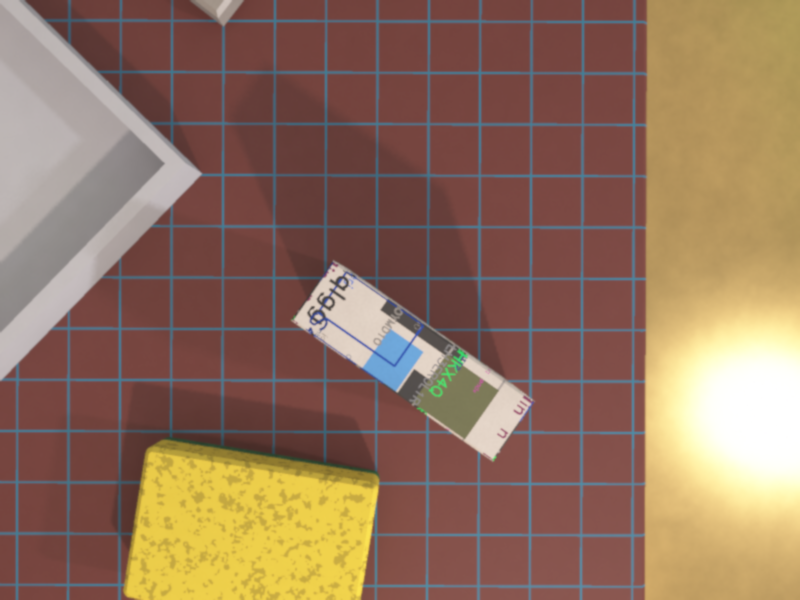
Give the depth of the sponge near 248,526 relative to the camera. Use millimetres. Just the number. 324
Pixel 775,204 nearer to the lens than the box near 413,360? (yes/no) no
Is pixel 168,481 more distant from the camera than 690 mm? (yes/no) no
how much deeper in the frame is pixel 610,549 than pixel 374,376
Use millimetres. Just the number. 74
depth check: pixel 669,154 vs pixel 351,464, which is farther pixel 669,154
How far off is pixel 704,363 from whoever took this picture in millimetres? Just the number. 998
